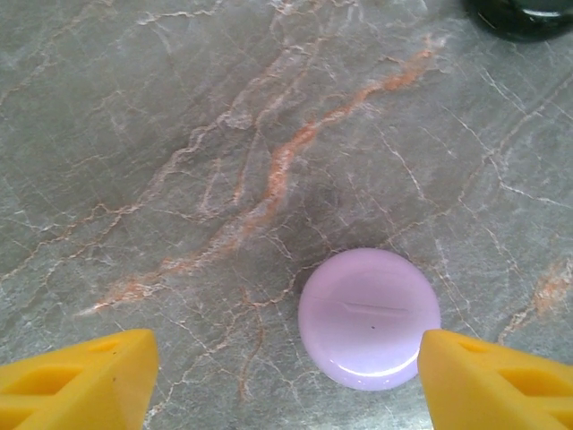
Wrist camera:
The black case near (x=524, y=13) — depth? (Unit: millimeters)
119
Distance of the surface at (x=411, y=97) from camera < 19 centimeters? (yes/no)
Yes
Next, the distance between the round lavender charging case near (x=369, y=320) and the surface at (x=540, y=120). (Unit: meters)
0.100
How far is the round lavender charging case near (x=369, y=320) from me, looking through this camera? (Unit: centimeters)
11.7
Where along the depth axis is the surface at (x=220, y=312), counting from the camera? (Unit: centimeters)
14.1
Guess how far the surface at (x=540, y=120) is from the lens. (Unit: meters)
0.133
